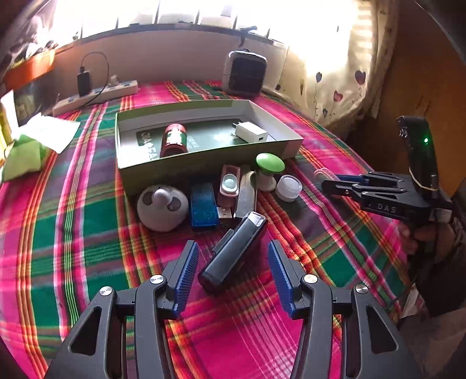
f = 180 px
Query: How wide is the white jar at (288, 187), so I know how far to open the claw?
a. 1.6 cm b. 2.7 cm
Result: b. 2.7 cm
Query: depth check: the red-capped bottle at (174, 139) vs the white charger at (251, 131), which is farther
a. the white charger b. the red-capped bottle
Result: a. the white charger
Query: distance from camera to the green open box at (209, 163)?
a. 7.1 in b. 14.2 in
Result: a. 7.1 in
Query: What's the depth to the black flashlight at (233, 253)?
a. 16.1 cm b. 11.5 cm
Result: b. 11.5 cm
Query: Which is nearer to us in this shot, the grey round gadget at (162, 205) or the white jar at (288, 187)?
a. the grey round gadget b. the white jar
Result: a. the grey round gadget
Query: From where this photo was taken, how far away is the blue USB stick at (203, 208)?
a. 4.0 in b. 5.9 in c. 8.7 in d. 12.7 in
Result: b. 5.9 in
